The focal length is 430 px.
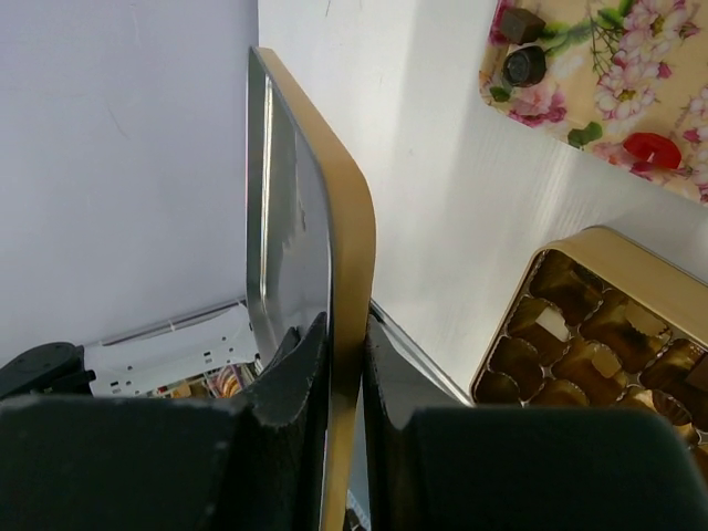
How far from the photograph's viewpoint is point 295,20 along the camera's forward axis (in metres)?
0.56

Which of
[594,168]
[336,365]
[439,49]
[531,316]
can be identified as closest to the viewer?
[336,365]

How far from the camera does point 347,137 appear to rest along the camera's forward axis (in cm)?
53.5

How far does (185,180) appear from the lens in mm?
759

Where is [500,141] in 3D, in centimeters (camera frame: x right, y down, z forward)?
(11.9, -10.2, 35.4)

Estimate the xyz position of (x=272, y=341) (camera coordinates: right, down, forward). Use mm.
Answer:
(-67, 62, 351)

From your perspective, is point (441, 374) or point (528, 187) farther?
point (441, 374)

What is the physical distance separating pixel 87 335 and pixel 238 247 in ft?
1.07

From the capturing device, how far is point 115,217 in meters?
0.72

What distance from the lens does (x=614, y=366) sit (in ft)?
0.95

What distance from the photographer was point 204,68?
0.67 metres

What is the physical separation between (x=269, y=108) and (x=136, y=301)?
0.72 metres

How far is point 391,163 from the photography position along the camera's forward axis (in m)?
0.48

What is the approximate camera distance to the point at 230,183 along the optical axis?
812 millimetres

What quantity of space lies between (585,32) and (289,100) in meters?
0.22

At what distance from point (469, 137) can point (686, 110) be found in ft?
0.54

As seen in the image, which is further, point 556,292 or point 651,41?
point 556,292
